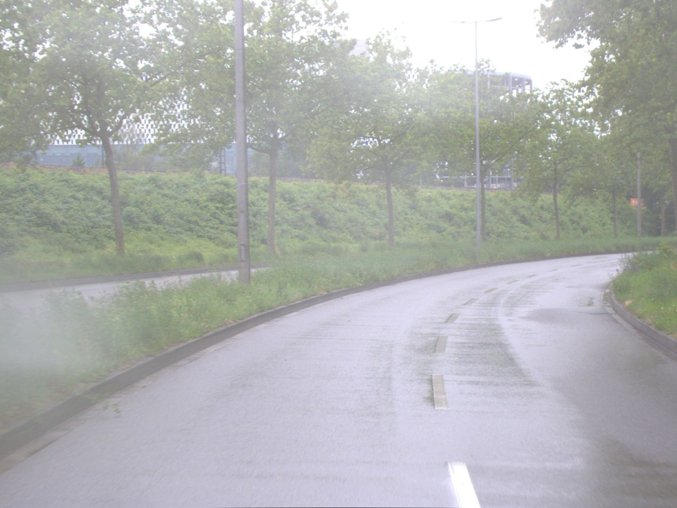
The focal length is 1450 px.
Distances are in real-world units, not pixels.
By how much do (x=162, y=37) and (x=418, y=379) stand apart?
31.3 m

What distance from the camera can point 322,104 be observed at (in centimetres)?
6328

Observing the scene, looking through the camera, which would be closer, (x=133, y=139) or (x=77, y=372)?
(x=77, y=372)

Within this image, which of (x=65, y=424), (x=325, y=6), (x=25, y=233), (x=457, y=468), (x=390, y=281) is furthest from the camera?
(x=25, y=233)

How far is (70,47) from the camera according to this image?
43.1 meters

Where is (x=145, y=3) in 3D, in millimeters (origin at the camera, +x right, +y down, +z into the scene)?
(-6553, -8467, 49237)

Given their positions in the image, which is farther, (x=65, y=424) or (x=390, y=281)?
(x=390, y=281)

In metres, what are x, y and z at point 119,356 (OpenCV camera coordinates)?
(-2.15, 1.00, 14.25)

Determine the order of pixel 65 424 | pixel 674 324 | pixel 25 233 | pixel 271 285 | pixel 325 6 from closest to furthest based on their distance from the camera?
1. pixel 65 424
2. pixel 674 324
3. pixel 271 285
4. pixel 325 6
5. pixel 25 233

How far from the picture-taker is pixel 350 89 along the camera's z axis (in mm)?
61811

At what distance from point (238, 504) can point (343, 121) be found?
5837 centimetres

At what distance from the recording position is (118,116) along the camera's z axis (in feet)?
166

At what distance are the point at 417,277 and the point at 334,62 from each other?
988 inches

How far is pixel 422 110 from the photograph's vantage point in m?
74.7

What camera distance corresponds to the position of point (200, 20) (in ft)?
154

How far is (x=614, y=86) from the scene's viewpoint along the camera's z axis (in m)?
46.1

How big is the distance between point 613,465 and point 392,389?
4.38 metres

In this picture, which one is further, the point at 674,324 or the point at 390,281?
the point at 390,281

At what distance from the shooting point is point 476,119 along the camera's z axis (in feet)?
245

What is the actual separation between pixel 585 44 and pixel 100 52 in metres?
19.5

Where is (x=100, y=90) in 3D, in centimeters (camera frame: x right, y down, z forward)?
(-741, -504, 4500)

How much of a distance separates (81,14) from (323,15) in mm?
20770

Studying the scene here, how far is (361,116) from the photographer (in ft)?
212
